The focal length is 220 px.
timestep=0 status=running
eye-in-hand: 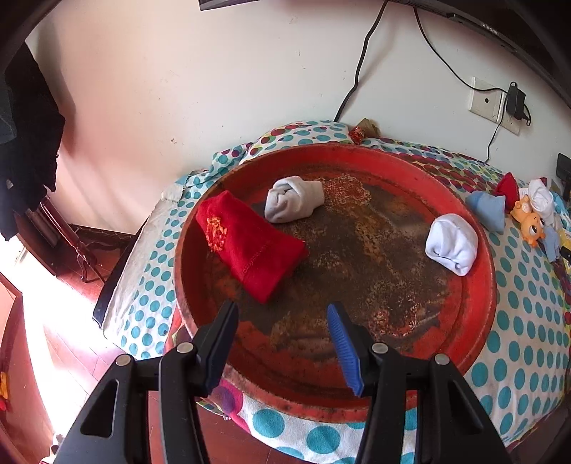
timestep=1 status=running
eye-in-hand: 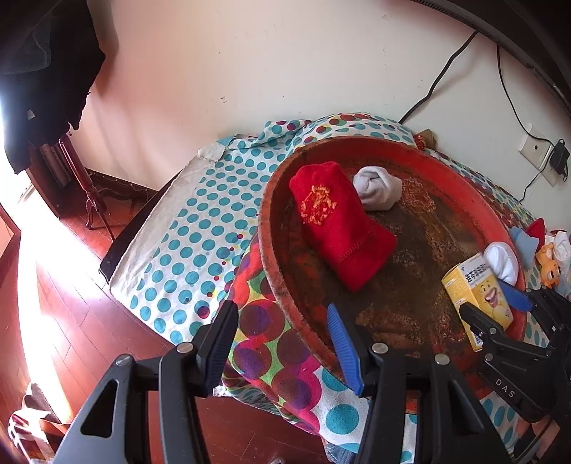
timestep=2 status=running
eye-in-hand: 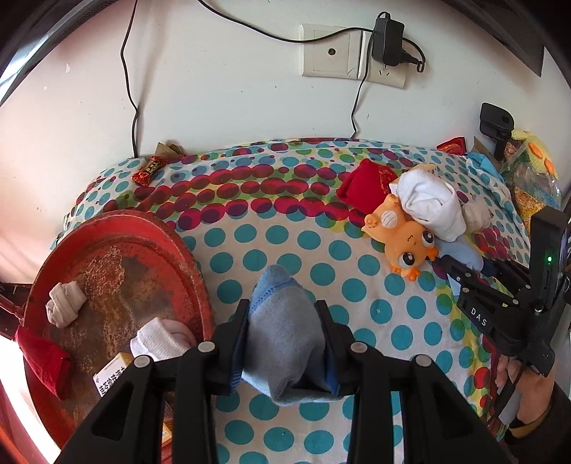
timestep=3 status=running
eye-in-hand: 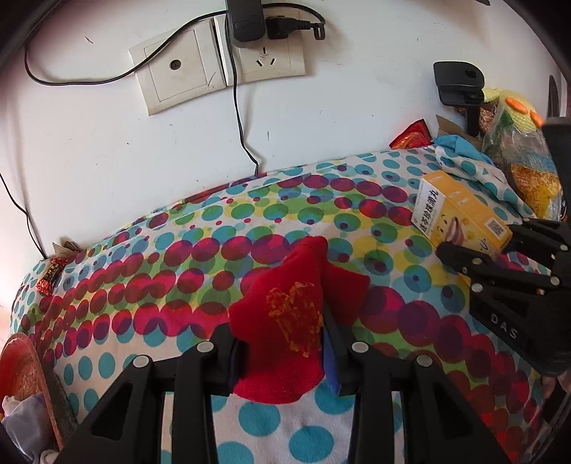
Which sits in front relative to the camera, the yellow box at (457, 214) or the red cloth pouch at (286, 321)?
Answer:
The red cloth pouch
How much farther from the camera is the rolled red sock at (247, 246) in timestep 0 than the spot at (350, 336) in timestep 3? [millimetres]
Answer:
92mm
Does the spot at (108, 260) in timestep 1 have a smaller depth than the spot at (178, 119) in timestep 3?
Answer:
No
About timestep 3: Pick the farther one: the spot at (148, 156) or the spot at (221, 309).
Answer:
The spot at (148, 156)
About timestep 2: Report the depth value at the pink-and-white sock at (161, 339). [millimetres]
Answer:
129mm
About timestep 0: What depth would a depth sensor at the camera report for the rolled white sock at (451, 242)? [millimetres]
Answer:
164mm
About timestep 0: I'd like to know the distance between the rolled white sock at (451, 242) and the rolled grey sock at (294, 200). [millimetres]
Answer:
167mm
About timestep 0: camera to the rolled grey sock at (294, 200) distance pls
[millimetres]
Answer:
225mm
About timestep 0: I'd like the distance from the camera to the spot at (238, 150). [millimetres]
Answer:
479mm
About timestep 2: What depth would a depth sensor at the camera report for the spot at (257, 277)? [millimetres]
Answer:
208mm
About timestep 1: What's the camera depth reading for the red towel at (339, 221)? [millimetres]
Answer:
154mm
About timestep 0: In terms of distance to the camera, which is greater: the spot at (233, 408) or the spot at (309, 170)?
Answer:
The spot at (309, 170)
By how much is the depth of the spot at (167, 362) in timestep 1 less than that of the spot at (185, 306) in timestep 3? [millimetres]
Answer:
90mm
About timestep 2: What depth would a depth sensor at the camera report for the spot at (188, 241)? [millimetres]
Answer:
231mm
